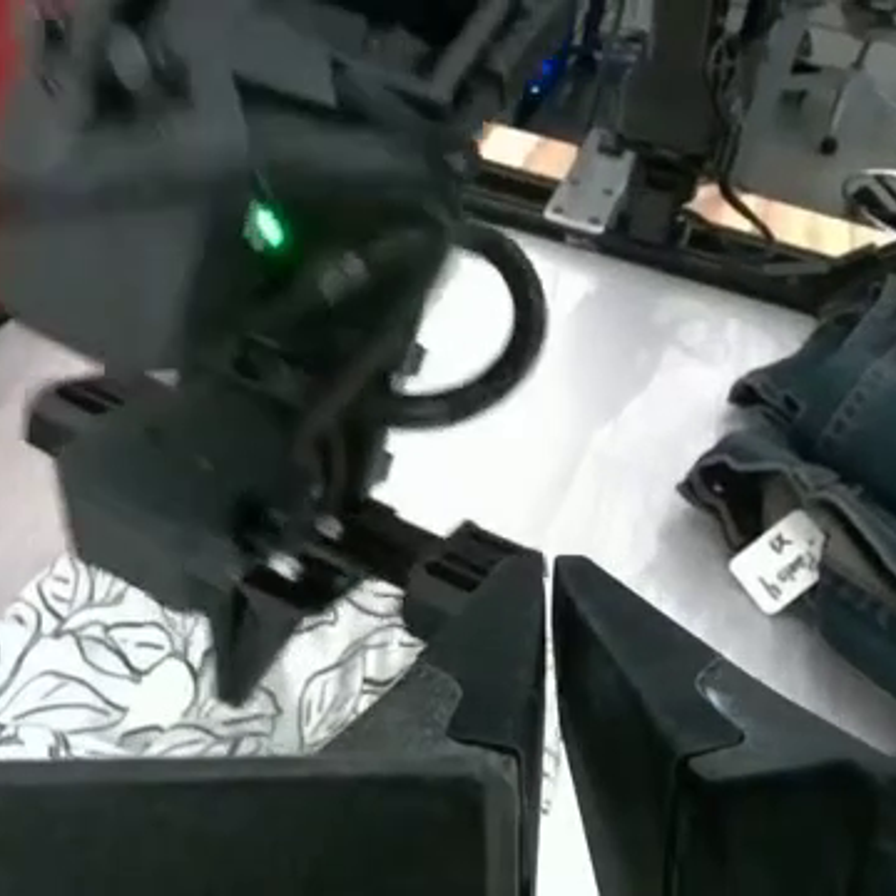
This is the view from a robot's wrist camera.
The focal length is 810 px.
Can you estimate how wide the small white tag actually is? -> 3.3 centimeters
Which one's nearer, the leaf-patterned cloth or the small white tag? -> the leaf-patterned cloth
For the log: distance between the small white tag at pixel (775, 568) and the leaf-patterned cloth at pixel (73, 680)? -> 34.1 centimeters
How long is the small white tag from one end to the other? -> 4.9 centimeters
